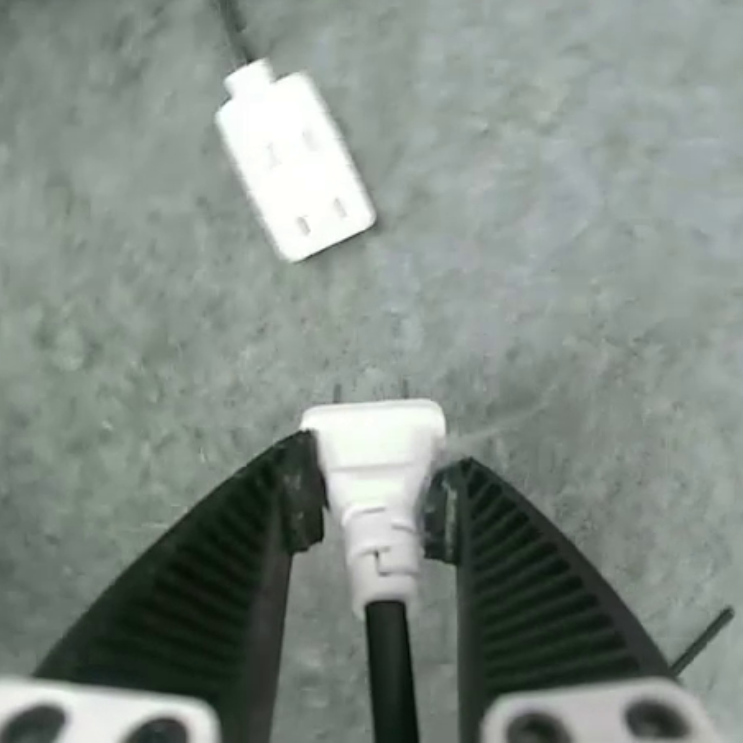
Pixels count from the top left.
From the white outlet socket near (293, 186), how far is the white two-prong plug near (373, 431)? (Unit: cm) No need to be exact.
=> Roughly 11 cm.
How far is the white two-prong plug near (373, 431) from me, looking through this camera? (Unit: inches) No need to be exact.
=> The camera is 5 in from the white two-prong plug near (373, 431).
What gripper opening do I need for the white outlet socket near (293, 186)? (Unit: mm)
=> Best guess: 32 mm.
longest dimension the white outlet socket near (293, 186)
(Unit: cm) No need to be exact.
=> About 6 cm, I think.
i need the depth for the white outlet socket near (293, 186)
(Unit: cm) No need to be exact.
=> About 22 cm from the camera.
